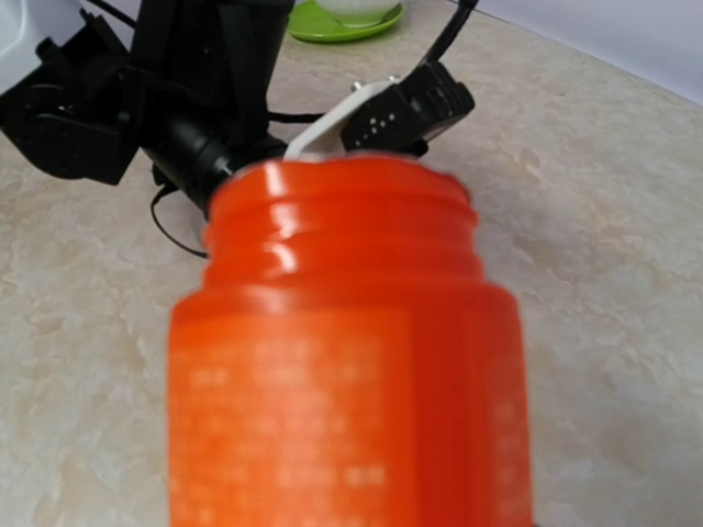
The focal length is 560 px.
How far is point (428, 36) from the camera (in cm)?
61.5
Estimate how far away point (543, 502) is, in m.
0.232
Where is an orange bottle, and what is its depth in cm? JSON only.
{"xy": [347, 367], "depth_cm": 5.9}
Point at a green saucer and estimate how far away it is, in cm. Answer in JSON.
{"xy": [311, 24], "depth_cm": 66.2}
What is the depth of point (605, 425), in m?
0.255
